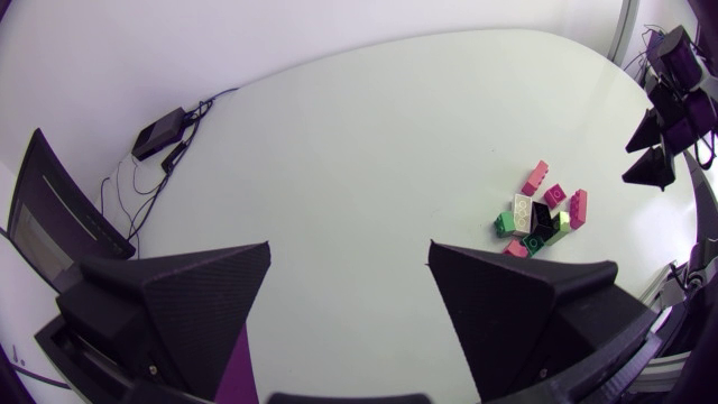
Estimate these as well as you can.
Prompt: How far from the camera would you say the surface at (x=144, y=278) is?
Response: 40 mm.

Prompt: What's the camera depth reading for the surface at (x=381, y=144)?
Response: 486 mm.

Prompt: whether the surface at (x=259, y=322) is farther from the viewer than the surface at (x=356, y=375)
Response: Yes.

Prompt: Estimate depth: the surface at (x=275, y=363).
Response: 316 mm.

